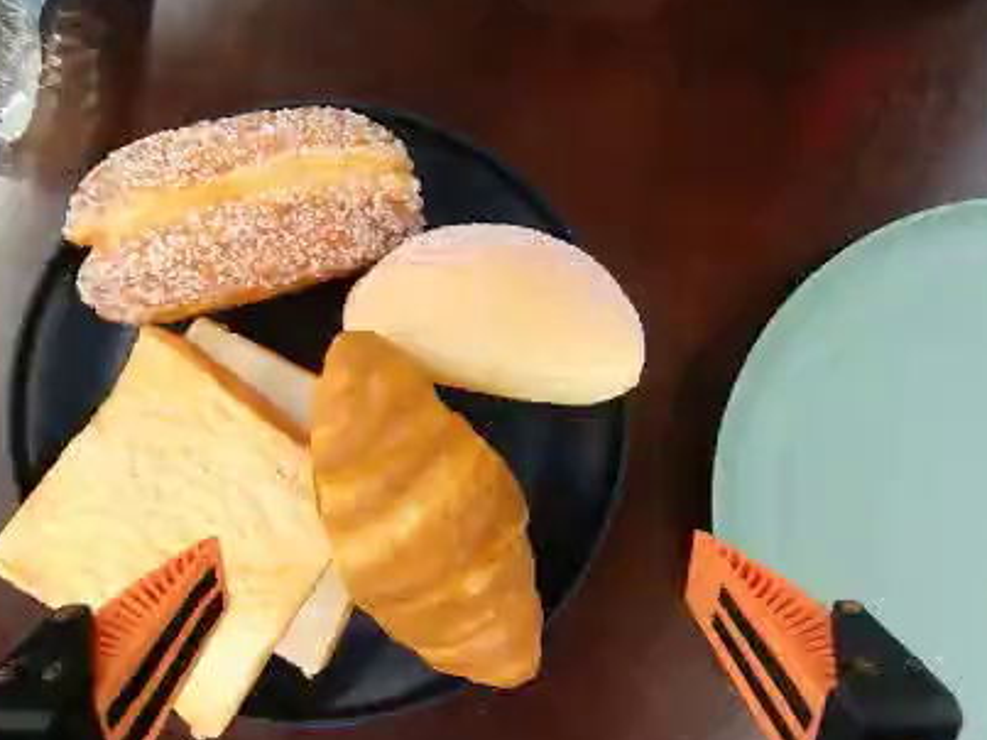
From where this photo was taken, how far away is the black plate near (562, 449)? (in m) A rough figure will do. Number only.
0.25

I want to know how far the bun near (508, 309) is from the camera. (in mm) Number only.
203

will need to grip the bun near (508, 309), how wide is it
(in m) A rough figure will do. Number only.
0.06

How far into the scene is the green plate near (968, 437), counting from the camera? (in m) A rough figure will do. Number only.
0.25

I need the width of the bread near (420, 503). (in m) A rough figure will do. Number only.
0.07

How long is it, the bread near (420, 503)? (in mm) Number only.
112

